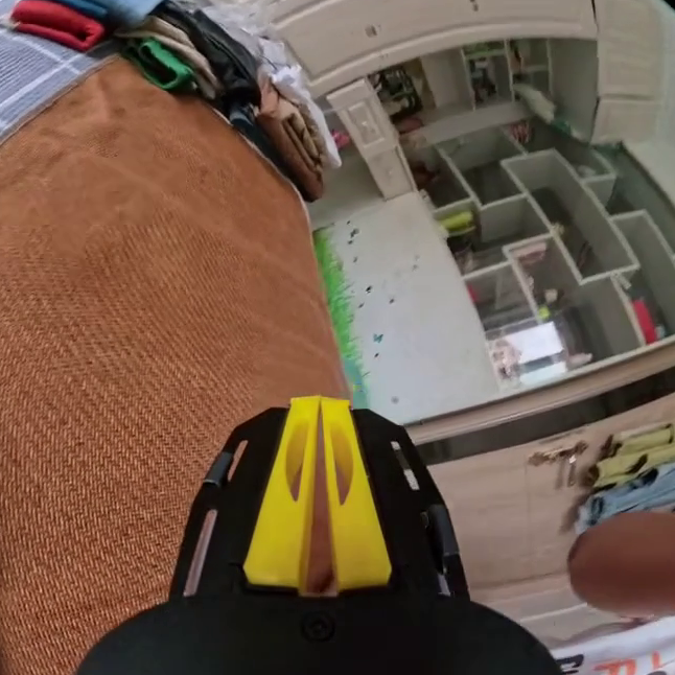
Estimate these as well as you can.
### What is the distance between the point at (289, 235) and the point at (350, 255), measured point to point?
A. 0.83 m B. 0.50 m C. 1.38 m D. 2.28 m
D

### What is the distance between the point at (356, 192) and the point at (475, 565), measured point to point?
A. 2.85 m B. 6.33 m C. 1.91 m D. 4.24 m
D

### What is the distance between the point at (542, 575) and the point at (492, 490), measured point to point?
A. 0.66 m B. 1.13 m C. 0.38 m D. 0.22 m
B

